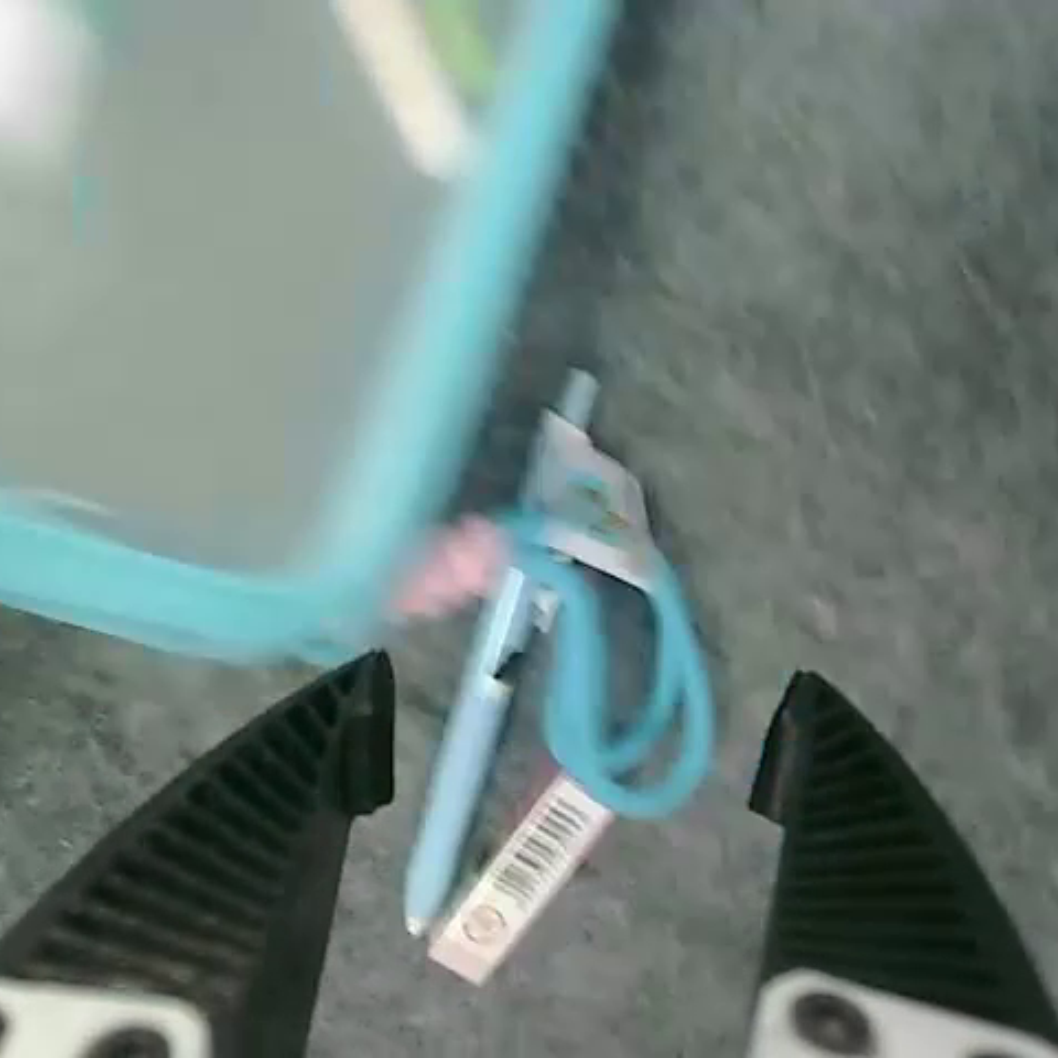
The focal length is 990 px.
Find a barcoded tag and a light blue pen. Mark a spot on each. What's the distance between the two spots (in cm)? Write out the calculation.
Barcoded tag: pixel (565, 821), depth ≈ 24.1 cm
Light blue pen: pixel (483, 704), depth ≈ 23.5 cm
Gap across the image ≈ 3.5 cm
Depth gap = 24.1 - 23.5 = 0.6 cm
Straight-line distance = √(gap across the image² + depth gap²) = √(3.5² + 0.6²) = 3.6 cm
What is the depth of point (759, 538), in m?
0.227
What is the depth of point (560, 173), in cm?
20.8
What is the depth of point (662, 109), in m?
0.206
